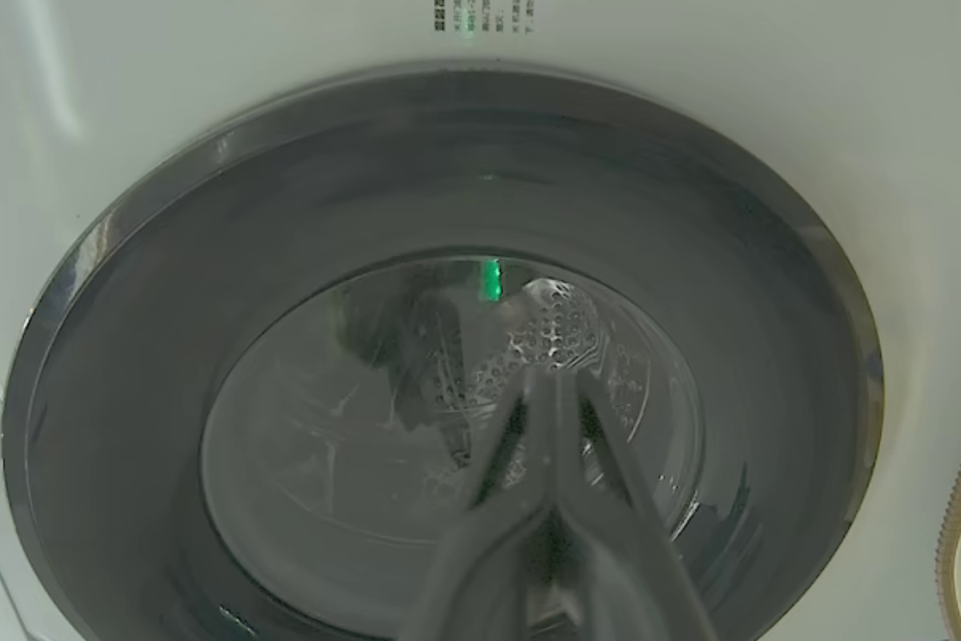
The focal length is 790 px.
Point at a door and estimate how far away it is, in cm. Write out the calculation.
Pixel: (145, 417)
Endpoints: (12, 494), (860, 289)
Span in pixels = sqrt((860 - 12)**2 + (494 - 289)**2) = 872 px
Actual span ~ 39.6 cm
Distance = focal length * actual span / span in pixels = 790 * 39.6 / 872 = 35.9 cm
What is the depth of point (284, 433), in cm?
42.7
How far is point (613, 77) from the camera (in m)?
0.343
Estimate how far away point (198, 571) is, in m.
0.421
